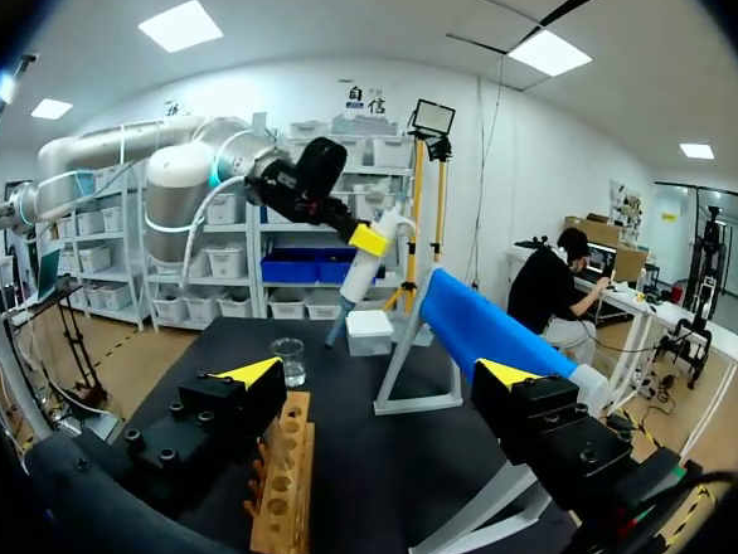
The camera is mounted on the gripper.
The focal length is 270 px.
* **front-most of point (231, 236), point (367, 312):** point (367, 312)
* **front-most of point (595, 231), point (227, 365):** point (227, 365)
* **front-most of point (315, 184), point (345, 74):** point (315, 184)
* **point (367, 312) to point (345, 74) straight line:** 2.39 m
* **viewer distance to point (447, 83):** 2.08 m
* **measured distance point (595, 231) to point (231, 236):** 3.98 m
